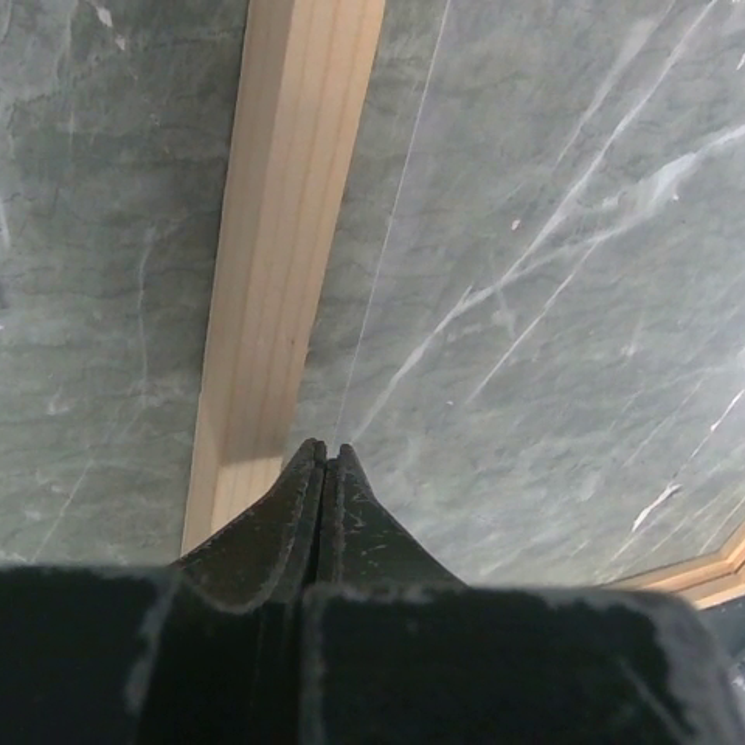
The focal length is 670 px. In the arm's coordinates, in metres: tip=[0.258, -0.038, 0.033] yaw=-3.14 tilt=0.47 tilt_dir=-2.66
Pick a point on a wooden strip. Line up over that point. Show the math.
Wooden strip: pixel (312, 38)
Spot straight below the gripper: (289, 382)
Offset right in the picture ≈ 0.003 m
Offset up in the picture ≈ 0.082 m
Picture right, in the arm's axes = (cos(yaw), sin(yaw)) = (cos(-3.14), sin(-3.14)) = (-1.000, -0.002)
Picture up, in the arm's axes = (-sin(yaw), cos(yaw)) = (0.002, -1.000)
Move = offset right * picture right + offset up * picture up = 0.003 * (-1.000, -0.002) + 0.082 * (0.002, -1.000) = (-0.003, -0.082) m
Target = tip + move = (0.258, -0.038) + (-0.003, -0.082) = (0.255, -0.120) m
Distance to move = sqrt((-0.003)^2 + (-0.082)^2) = 0.082 m
Lined up before moving (within 0.02 m)? 0.082 >= 0.02, so no
